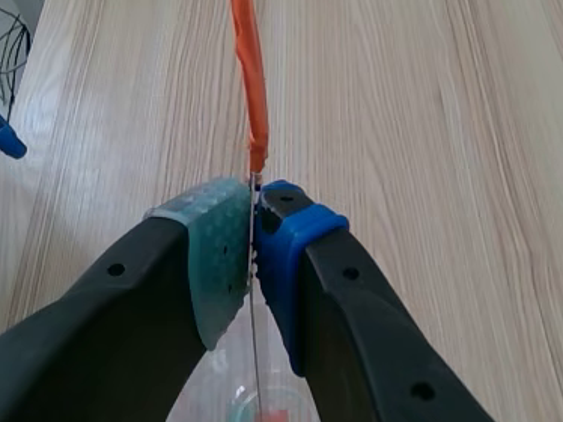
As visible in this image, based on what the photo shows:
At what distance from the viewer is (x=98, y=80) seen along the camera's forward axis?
1.622 feet

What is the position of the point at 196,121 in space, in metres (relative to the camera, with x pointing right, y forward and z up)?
(-0.067, 0.468, 0.071)

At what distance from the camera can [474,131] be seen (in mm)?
449

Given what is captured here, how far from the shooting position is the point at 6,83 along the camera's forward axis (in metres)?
1.502

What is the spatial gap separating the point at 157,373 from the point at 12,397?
3.4 centimetres

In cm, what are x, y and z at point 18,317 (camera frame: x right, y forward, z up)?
(-17.2, 39.4, -6.9)

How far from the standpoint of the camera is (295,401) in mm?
356

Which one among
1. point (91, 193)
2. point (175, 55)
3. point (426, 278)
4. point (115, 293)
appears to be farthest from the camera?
point (175, 55)

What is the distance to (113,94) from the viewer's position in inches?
19.13

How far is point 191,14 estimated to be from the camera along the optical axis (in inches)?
20.79

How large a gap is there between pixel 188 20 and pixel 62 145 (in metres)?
0.160

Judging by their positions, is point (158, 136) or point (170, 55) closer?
point (158, 136)

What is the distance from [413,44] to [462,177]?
0.138 meters

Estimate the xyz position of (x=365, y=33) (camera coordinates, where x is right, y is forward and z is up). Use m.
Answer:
(0.073, 0.507, 0.155)

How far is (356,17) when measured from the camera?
0.517m

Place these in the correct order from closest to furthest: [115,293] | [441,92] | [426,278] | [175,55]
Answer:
1. [115,293]
2. [426,278]
3. [441,92]
4. [175,55]

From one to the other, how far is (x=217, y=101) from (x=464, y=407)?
43.4 cm

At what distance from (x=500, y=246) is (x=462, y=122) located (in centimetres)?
10.8

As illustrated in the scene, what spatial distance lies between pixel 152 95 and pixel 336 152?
159 millimetres

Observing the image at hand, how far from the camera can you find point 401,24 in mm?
510

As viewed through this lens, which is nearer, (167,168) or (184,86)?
(167,168)

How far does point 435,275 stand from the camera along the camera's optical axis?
0.393 metres

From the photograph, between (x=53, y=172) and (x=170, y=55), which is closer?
(x=53, y=172)
